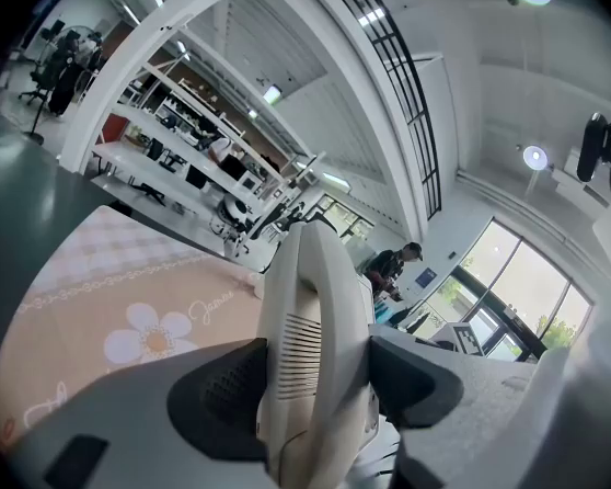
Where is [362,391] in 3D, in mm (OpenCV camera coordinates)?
(27, 72, 61)

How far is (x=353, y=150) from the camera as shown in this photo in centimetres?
293.4

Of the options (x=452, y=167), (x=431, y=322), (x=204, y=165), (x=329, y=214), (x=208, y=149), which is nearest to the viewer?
(x=204, y=165)

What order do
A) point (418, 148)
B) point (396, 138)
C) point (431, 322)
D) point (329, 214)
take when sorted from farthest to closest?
1. point (329, 214)
2. point (431, 322)
3. point (418, 148)
4. point (396, 138)

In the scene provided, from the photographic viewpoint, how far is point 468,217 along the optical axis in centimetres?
294.1

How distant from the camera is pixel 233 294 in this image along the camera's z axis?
18.63 inches

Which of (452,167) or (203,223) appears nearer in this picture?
(203,223)

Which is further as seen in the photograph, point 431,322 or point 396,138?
point 431,322

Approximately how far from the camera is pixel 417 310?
9.481 feet

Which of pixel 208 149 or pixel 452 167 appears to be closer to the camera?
pixel 208 149

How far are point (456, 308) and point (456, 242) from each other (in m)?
1.482

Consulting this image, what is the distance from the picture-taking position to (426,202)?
3127mm

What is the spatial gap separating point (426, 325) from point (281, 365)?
400.3 cm

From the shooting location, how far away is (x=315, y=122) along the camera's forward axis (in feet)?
9.714

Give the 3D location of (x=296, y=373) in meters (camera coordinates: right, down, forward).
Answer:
(-0.006, 0.073, 0.079)

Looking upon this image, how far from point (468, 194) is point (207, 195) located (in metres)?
5.629

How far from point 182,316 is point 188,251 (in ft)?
0.786

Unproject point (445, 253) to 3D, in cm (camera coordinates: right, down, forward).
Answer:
(310.6, 17.1, 298.2)

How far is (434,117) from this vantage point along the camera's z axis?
216.0cm

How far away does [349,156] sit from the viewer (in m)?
3.229

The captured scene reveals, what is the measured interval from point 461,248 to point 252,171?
4400mm

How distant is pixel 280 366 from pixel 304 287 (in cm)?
4.8

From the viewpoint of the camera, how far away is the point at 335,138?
301.5 cm
